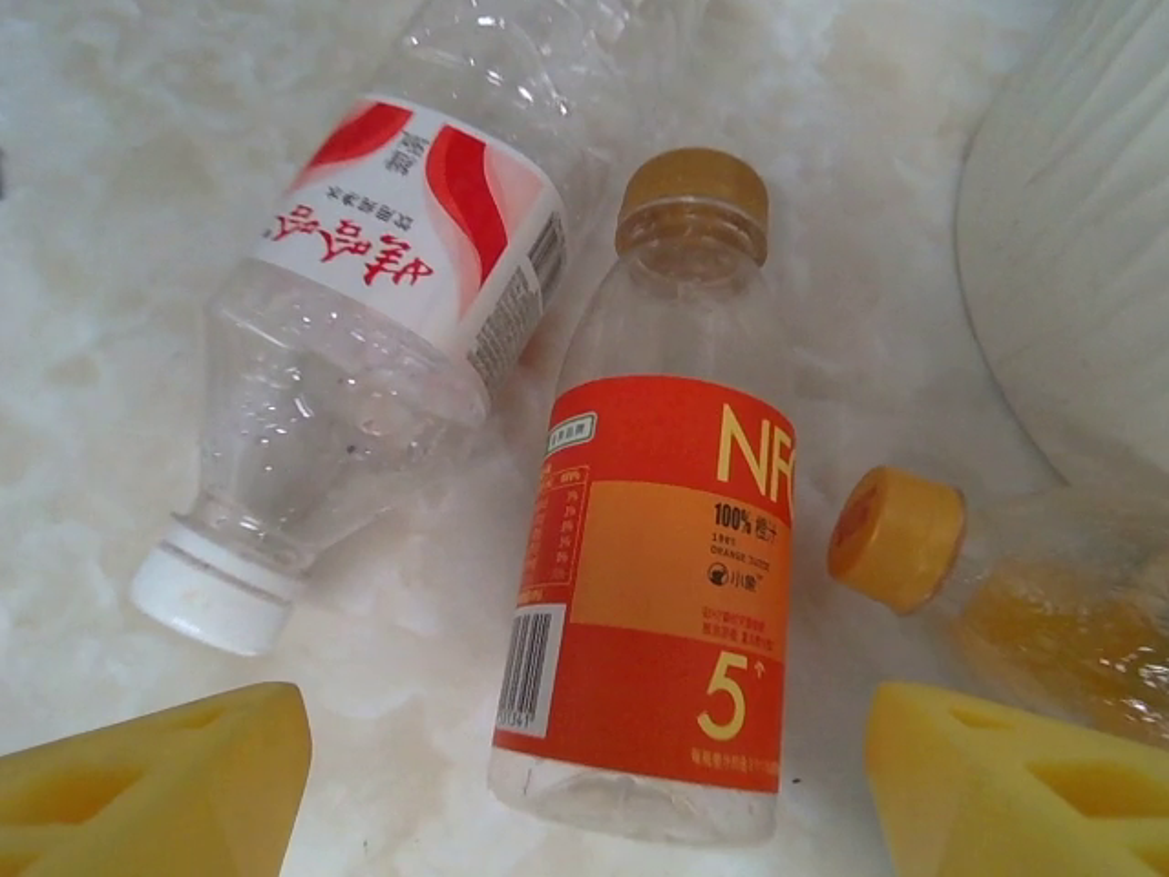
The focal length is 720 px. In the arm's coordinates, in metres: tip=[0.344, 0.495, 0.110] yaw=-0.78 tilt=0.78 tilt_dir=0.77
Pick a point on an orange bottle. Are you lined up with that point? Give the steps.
Orange bottle: pixel (667, 587)
Spot straight below the gripper: (584, 710)
Gap right in the image ~ 0.015 m
Gap up in the image ~ 0.020 m
Image right, in the arm's axes = (cos(yaw), sin(yaw)) = (cos(-0.78), sin(-0.78)) = (0.711, -0.703)
Image up, in the arm's axes = (-sin(yaw), cos(yaw)) = (0.703, 0.711)
Move = gap right * image right + gap up * image up = 0.015 * (0.711, -0.703) + 0.020 * (0.703, 0.711) = (0.025, 0.004) m
New position = tip + move = (0.344, 0.495) + (0.025, 0.004) = (0.369, 0.499) m
Distance to move = sqrt(0.025**2 + 0.004**2) = 0.025 m
Lined up (within 0.02 m)? 0.025 >= 0.02, so no
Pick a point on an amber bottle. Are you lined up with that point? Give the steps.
Amber bottle: pixel (1051, 622)
Spot straight below the gripper: (584, 710)
Gap right in the image ~ 0.102 m
Gap up in the image ~ 0.016 m
Image right, in the arm's axes = (cos(yaw), sin(yaw)) = (cos(-0.78), sin(-0.78)) = (0.711, -0.703)
Image up, in the arm's axes = (-sin(yaw), cos(yaw)) = (0.703, 0.711)
Move = gap right * image right + gap up * image up = 0.102 * (0.711, -0.703) + 0.016 * (0.703, 0.711) = (0.084, -0.060) m
New position = tip + move = (0.344, 0.495) + (0.084, -0.060) = (0.428, 0.435) m
Distance to move = sqrt(0.084**2 + (-0.060)**2) = 0.103 m
Lined up (within 0.02 m)? 0.103 >= 0.02, so no
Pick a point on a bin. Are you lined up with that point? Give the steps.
Bin: pixel (1096, 220)
Spot straight below the gripper: (584, 710)
Gap right in the image ~ 0.121 m
Gap up in the image ~ 0.105 m
Image right, in the arm's axes = (cos(yaw), sin(yaw)) = (cos(-0.78), sin(-0.78)) = (0.711, -0.703)
Image up, in the arm's axes = (-sin(yaw), cos(yaw)) = (0.703, 0.711)
Move = gap right * image right + gap up * image up = 0.121 * (0.711, -0.703) + 0.105 * (0.703, 0.711) = (0.160, -0.010) m
New position = tip + move = (0.344, 0.495) + (0.160, -0.010) = (0.504, 0.485) m
Distance to move = sqrt(0.160**2 + (-0.010)**2) = 0.160 m
Lined up (within 0.02 m)? 0.160 >= 0.02, so no
